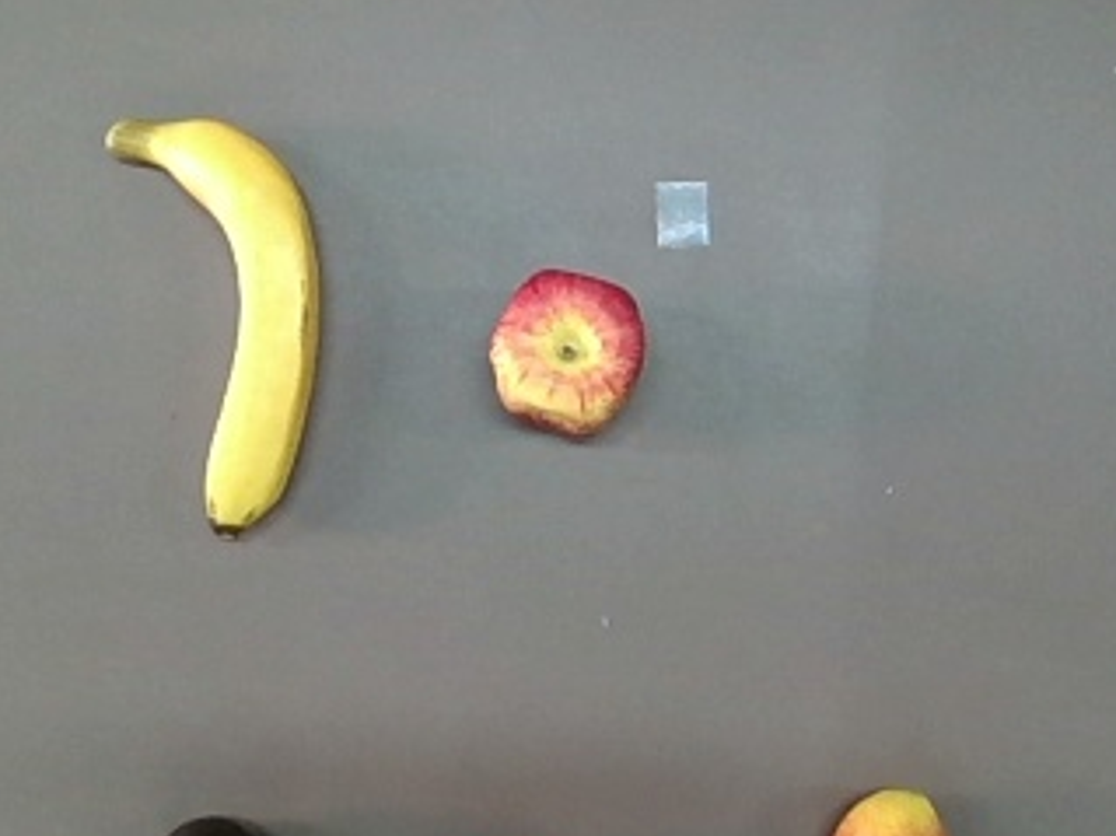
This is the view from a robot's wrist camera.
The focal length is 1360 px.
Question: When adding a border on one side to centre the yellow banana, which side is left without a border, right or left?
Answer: right

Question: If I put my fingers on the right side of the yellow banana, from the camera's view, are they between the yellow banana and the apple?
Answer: yes

